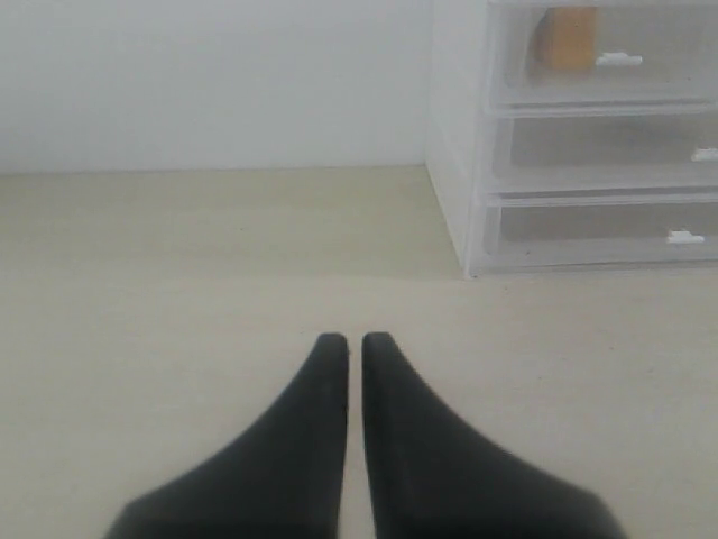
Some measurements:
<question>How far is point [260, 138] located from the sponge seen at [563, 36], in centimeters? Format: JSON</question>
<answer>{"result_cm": 38.0}</answer>
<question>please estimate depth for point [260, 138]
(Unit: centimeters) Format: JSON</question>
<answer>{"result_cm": 66.9}</answer>
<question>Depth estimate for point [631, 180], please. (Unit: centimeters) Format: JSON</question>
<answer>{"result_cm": 44.5}</answer>
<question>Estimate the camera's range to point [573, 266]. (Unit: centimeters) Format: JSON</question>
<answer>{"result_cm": 48.7}</answer>
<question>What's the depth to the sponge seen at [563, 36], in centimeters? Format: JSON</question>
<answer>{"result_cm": 39.5}</answer>
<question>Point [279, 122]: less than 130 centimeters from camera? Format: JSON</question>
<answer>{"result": true}</answer>
